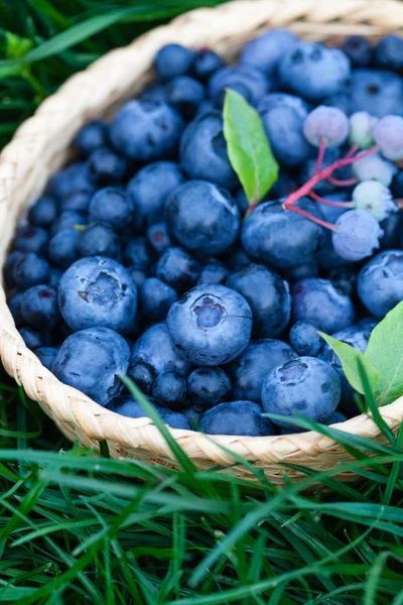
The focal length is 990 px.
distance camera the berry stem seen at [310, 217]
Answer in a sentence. The photo places the berry stem seen at [310, 217] at a depth of 19.9 cm.
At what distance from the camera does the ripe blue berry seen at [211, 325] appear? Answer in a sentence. From the viewpoint of this photo, the ripe blue berry seen at [211, 325] is 18.3 cm away.
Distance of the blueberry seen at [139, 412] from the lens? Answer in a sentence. The camera is separated from the blueberry seen at [139, 412] by 18.6 cm.
